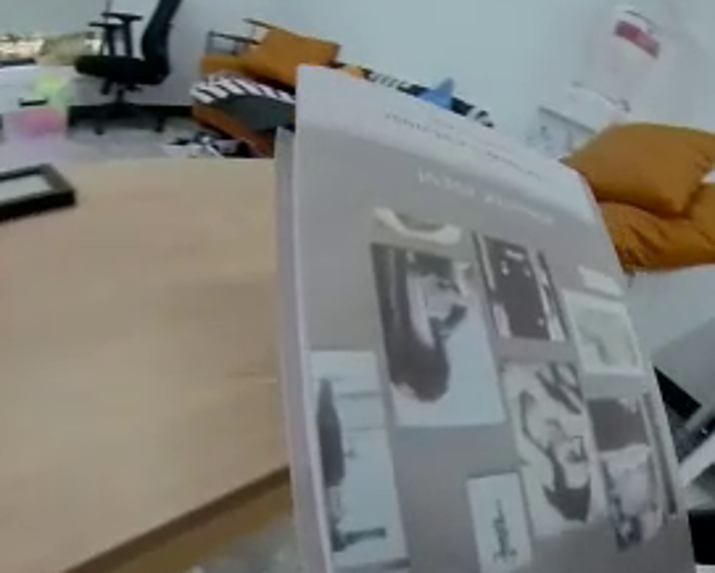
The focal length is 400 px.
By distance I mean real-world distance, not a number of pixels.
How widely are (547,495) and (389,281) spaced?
0.276 feet

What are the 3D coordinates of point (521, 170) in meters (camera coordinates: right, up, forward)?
(0.070, 0.055, 0.176)

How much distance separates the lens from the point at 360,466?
0.097 meters

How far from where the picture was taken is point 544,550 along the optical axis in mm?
92

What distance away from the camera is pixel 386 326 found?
0.119 metres

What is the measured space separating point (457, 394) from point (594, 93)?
157.9cm

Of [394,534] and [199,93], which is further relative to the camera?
[199,93]

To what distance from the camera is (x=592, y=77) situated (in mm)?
1340

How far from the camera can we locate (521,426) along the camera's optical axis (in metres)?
0.111

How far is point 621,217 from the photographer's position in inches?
31.37

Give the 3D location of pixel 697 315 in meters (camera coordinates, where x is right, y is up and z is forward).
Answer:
(1.186, -0.020, 1.130)

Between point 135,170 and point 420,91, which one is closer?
point 135,170

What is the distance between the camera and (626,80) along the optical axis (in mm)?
1241

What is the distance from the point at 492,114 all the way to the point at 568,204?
6.336 ft

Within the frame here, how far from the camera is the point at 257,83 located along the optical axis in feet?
9.075

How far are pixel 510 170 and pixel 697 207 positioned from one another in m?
0.914

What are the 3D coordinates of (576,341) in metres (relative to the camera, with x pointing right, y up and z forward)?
(0.081, -0.017, 0.135)

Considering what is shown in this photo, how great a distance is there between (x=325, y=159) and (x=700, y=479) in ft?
4.519

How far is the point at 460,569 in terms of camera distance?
85 mm

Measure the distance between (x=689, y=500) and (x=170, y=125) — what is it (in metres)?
3.723

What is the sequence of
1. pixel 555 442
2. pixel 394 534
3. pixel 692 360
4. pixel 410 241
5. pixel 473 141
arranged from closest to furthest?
1. pixel 394 534
2. pixel 555 442
3. pixel 410 241
4. pixel 473 141
5. pixel 692 360

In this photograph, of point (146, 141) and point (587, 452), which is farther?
point (146, 141)

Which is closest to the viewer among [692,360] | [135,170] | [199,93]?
[135,170]
